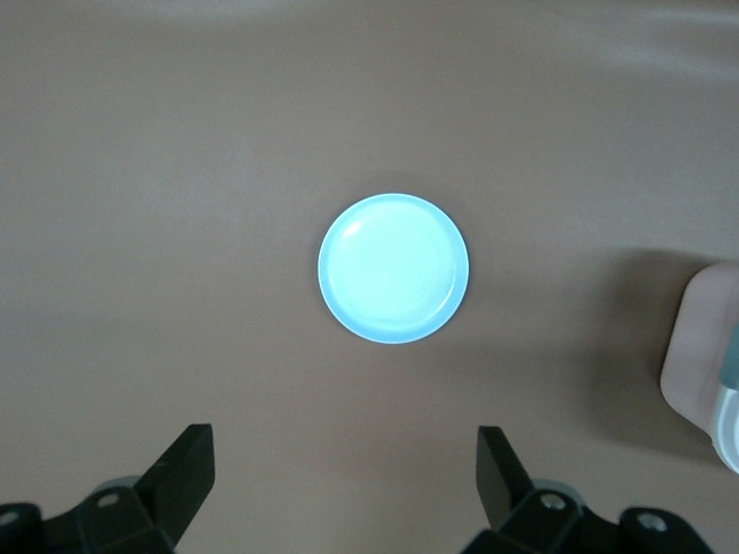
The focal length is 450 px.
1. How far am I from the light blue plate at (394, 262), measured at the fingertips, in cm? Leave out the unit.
41.2
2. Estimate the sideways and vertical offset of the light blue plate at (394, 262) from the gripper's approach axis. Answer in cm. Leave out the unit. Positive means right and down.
3.6, -5.1
